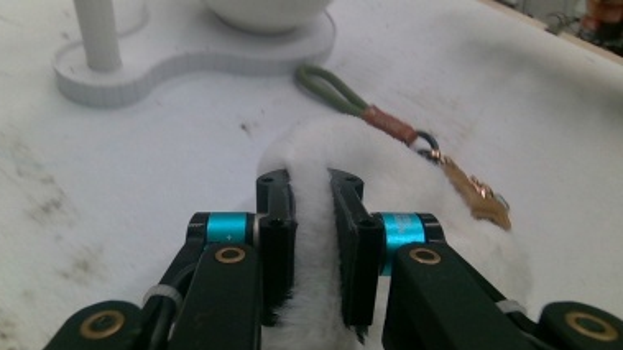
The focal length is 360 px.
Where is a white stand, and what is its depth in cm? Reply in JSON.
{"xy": [171, 41], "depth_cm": 25.7}
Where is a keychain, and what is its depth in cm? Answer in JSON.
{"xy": [485, 202], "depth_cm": 22.2}
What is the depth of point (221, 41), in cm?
27.0
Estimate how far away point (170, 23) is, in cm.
27.3
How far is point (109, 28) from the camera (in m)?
0.206
